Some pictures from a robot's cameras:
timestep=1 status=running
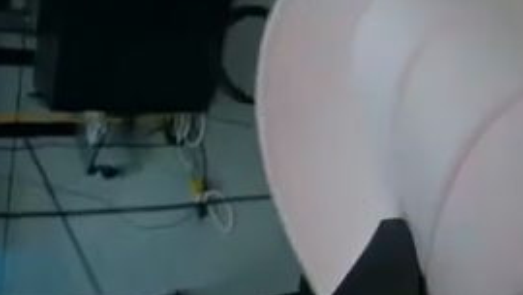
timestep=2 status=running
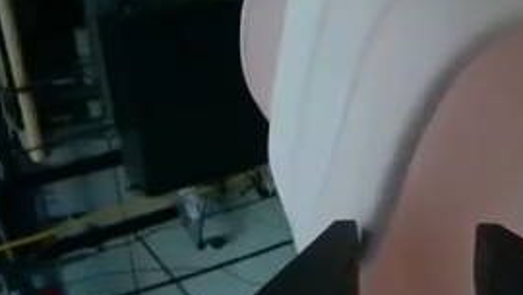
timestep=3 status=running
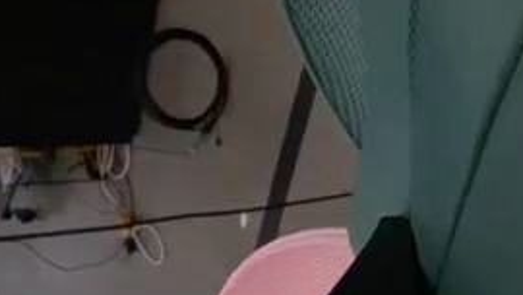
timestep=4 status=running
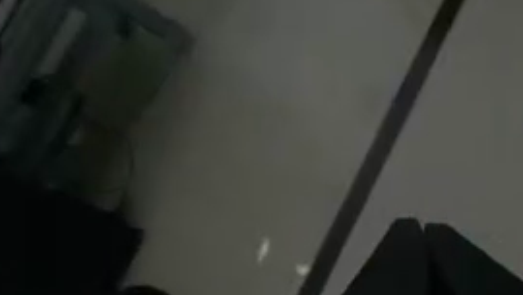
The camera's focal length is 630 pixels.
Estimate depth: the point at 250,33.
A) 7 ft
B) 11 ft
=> A
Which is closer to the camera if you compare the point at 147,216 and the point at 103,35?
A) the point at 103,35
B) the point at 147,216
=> B
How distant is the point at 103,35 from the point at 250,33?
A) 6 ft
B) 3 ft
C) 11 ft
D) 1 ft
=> B
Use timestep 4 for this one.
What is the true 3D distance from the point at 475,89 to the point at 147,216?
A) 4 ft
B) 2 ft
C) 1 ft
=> A
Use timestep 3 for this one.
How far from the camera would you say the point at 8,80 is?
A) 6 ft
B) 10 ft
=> A
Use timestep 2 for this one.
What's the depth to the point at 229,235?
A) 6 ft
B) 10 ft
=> B
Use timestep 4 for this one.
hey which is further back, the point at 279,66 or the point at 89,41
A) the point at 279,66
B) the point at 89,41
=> B
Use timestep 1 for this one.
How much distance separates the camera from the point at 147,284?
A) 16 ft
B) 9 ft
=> B
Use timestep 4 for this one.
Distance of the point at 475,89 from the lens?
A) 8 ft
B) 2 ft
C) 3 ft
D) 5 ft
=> D
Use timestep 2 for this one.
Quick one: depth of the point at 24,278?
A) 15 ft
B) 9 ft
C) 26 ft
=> B
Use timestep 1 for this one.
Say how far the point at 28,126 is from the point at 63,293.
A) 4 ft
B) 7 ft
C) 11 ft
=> A
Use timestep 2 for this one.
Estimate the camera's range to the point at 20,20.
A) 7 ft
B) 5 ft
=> A
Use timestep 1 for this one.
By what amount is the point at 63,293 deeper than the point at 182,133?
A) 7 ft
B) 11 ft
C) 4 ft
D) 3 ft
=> C
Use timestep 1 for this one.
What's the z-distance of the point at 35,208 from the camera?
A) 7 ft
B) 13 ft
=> B
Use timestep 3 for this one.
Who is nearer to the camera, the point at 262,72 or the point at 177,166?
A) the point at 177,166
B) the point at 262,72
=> B
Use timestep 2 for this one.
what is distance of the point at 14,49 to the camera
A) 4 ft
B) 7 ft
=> B
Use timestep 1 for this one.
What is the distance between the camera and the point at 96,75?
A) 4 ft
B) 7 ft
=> B
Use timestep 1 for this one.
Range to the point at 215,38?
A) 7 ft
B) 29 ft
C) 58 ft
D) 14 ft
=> A
